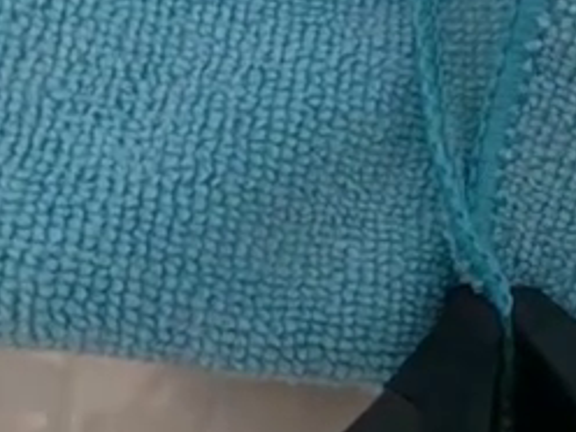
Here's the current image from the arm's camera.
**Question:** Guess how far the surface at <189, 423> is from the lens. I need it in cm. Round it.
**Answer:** Close to 12 centimeters.

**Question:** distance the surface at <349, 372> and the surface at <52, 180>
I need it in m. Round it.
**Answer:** Around 0.05 meters, point to point.

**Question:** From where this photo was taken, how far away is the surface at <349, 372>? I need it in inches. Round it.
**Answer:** Roughly 4 inches.

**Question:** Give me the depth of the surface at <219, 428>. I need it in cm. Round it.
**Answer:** Approximately 12 centimeters.

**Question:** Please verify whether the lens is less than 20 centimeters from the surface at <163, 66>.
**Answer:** yep

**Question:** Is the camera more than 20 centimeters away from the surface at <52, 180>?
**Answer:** nope

